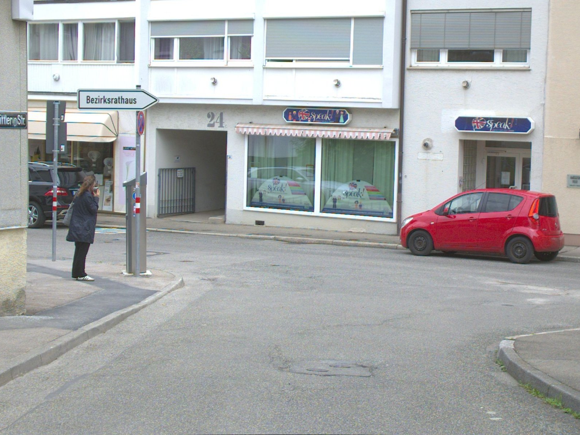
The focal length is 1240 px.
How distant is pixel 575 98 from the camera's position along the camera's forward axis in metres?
29.5

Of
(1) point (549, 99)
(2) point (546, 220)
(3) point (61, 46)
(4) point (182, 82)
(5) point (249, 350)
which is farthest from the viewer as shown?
(3) point (61, 46)

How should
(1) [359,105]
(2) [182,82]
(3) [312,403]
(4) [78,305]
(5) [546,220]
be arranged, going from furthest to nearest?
(2) [182,82] > (1) [359,105] > (5) [546,220] > (4) [78,305] > (3) [312,403]

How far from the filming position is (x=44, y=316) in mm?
14409

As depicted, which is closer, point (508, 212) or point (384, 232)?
point (508, 212)

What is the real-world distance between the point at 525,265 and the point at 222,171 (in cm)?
1424

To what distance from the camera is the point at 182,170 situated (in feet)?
121

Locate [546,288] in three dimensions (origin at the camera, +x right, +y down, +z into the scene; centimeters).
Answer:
(454, 125, 2203)

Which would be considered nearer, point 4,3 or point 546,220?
point 4,3

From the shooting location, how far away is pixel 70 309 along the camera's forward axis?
15.6 meters

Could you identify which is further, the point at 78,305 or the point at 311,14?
the point at 311,14

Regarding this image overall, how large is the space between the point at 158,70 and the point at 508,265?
13.5 metres

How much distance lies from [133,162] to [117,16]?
4310 mm

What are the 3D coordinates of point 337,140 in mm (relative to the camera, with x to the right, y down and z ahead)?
(1268, -2022, 32984)

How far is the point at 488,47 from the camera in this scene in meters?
30.7

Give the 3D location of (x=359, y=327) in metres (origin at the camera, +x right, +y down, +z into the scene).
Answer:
(0.87, 1.38, 15.75)

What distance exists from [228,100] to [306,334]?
20.6m

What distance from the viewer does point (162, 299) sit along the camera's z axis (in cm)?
1787

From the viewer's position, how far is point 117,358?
12041mm

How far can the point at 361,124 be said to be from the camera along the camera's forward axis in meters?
32.6

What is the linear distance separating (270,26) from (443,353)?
21.0m

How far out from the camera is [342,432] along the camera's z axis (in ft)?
27.4

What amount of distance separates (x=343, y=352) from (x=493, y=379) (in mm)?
1803
